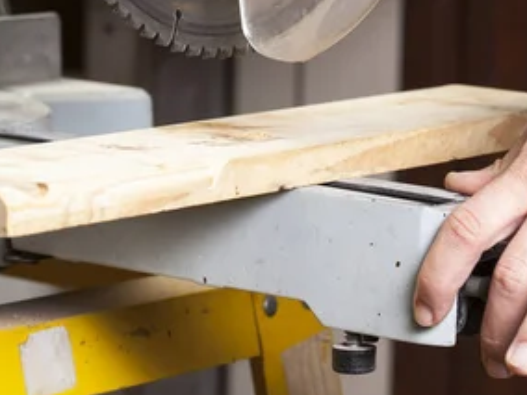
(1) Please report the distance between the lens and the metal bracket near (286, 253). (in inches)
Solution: 58 inches.
